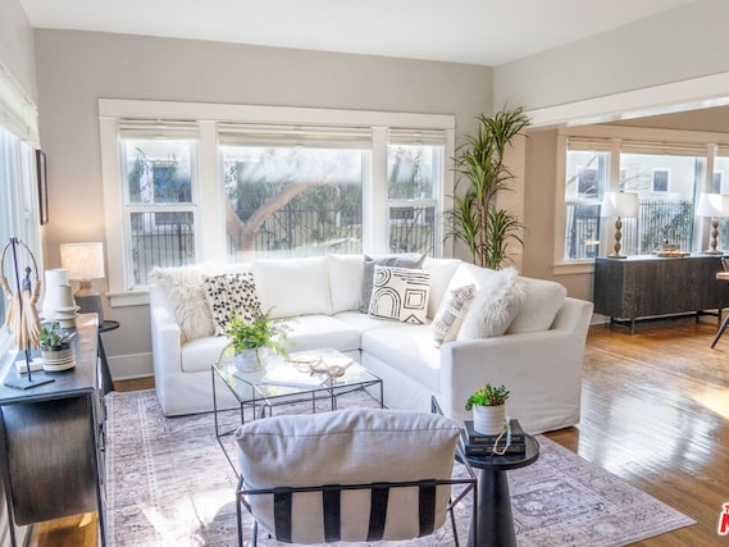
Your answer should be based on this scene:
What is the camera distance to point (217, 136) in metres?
4.84

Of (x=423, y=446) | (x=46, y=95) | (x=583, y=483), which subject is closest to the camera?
(x=423, y=446)

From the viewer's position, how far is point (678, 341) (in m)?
5.75

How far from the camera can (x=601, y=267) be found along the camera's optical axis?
6.35 m

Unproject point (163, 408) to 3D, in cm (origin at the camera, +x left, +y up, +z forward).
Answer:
(130, -87, 388)

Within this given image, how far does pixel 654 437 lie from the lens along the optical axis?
3.44 meters

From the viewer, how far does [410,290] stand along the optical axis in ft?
14.7

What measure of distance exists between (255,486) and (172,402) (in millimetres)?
2444

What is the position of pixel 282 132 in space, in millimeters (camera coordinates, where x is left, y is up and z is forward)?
(692, 1190, 5058)

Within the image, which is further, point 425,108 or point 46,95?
point 425,108

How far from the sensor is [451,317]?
3.59 metres

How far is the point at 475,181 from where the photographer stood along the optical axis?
5568mm

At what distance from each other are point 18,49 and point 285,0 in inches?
62.9

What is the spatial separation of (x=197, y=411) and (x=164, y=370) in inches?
13.8

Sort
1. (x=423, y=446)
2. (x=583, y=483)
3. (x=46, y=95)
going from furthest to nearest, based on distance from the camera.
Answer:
1. (x=46, y=95)
2. (x=583, y=483)
3. (x=423, y=446)

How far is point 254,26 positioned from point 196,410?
274 centimetres

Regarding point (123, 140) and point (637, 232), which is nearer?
point (123, 140)

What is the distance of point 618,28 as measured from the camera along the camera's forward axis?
14.6 ft

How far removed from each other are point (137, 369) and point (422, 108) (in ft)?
11.0

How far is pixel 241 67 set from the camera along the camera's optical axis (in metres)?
4.87

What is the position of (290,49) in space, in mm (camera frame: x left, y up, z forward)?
(619, 1868, 4991)

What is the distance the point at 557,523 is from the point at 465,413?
32.4 inches
